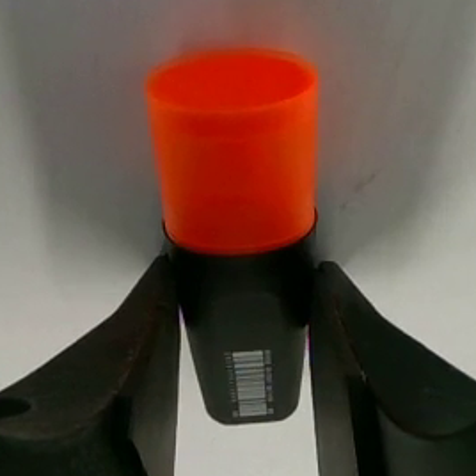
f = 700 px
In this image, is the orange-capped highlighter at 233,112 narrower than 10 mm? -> No.
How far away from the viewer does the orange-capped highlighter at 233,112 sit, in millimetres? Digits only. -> 102
